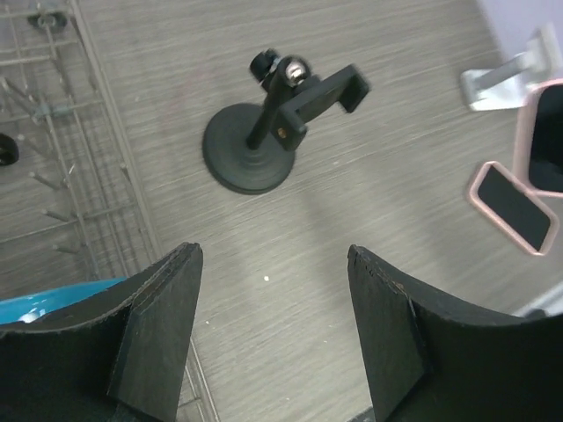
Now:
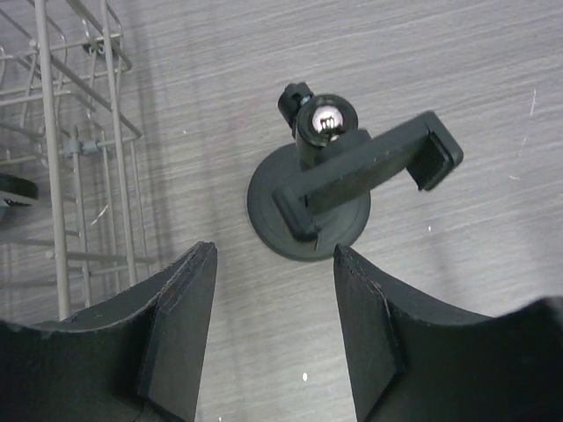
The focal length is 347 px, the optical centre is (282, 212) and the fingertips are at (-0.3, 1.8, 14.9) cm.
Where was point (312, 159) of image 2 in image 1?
[289, 95]
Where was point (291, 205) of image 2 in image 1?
[292, 115]
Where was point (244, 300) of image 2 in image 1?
[212, 229]
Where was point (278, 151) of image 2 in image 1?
[222, 111]
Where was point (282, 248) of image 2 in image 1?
[239, 184]
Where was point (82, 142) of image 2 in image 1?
[53, 106]
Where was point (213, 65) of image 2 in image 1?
[153, 41]
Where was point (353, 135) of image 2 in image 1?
[310, 80]
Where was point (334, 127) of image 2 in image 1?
[301, 74]
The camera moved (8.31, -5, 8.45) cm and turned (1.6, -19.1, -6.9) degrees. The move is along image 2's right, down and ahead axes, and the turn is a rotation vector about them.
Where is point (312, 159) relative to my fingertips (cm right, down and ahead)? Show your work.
Same point in image 1: (289, 95)
Lens distortion: small
With the camera's turn undone = (289, 95) rotated by (-1.6, 19.1, 6.9) degrees = (424, 107)
Shift in x = 424 - 312 = 112 px
Pixels from centre = 424 - 282 = 142 px
Depth = (focal length * move right - pixels from centre * move ahead) / shift = (347 * 8.31 - 142 * 8.45) / 112 = (2883.57 - 1199.9) / 112 = 1683.67 / 112 = 15.0 cm
Right of the camera = (x - centre x) * depth / focal length = (312 - 282) * 15.0 / 347 = 1.3 cm
Down from the camera = (y - centre y) * depth / focal length = (159 - 212) * 15.0 / 347 = -2.3 cm
From the fingertips = (right, down, depth) - fingertips = (1.3, -2.3, 15.0) - (-0.3, 1.8, 14.9) = (1.6, -4.1, 0.1) cm
Between the fingers? no
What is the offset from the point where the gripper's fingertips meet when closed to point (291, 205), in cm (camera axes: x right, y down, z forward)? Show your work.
Same point in image 1: (292, 115)
Lens distortion: small
With the camera's turn undone = (292, 115) rotated by (-1.6, 19.1, 6.9) degrees = (425, 128)
Shift in x = 425 - 291 = 134 px
Pixels from centre = 425 - 282 = 143 px
Depth = (focal length * move right - pixels from centre * move ahead) / shift = (347 * 8.31 - 143 * 8.45) / 134 = (2883.57 - 1208.35) / 134 = 1675.22 / 134 = 12.5 cm
Right of the camera = (x - centre x) * depth / focal length = (291 - 282) * 12.5 / 347 = 0.3 cm
Down from the camera = (y - centre y) * depth / focal length = (205 - 212) * 12.5 / 347 = -0.3 cm
From the fingertips = (right, down, depth) - fingertips = (0.3, -0.3, 12.5) - (-0.3, 1.8, 14.9) = (0.6, -2.1, -2.4) cm
Between the fingers? no
